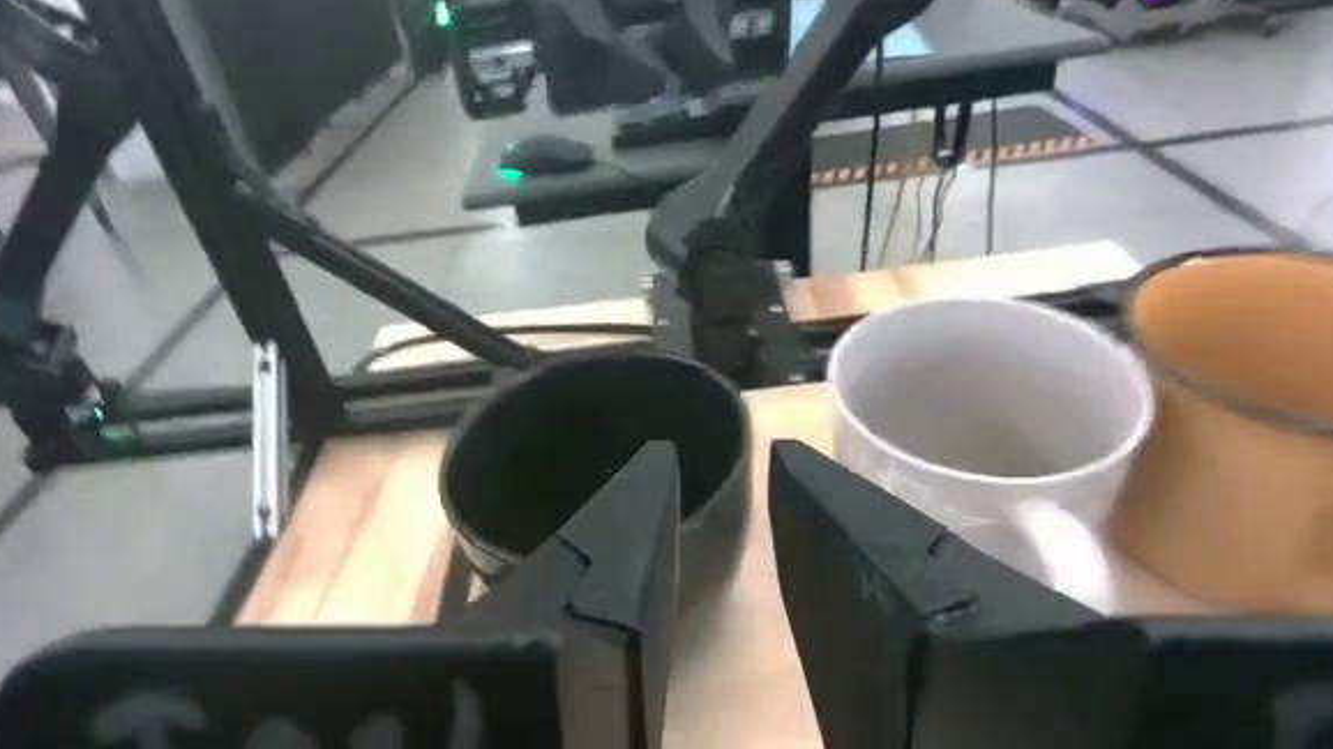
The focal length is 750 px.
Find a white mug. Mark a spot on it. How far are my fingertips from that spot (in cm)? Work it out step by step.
Where the fingertips would meet: at (719, 465), depth ≈ 10.9 cm
White mug: at (995, 399), depth ≈ 29.2 cm
Forward = object depth - fingertip depth = 29.2 - 10.9 = 18.3 cm
Right of the fingertips ≈ 12.6 cm
Down from the fingertips ≈ 0.6 cm
Distance = √(forward² + right² + down²) = √(18.3² + 12.6² + 0.6²) = 22.2 cm
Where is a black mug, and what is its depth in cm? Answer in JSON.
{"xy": [547, 439], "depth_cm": 30.0}
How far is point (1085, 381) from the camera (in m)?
0.26
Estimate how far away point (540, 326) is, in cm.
73.9
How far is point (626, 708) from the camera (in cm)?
6.2
